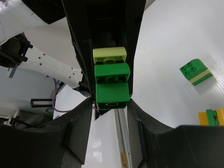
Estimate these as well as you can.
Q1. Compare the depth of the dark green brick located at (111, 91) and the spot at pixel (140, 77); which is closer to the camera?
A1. the dark green brick located at (111, 91)

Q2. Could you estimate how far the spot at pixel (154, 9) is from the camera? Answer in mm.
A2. 584 mm

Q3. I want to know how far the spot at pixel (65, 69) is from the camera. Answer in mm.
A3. 468 mm

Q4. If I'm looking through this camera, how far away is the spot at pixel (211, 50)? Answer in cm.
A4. 34.9 cm

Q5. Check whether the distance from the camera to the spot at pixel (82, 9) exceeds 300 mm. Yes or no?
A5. no

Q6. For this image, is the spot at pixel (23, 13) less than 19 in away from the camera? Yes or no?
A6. yes

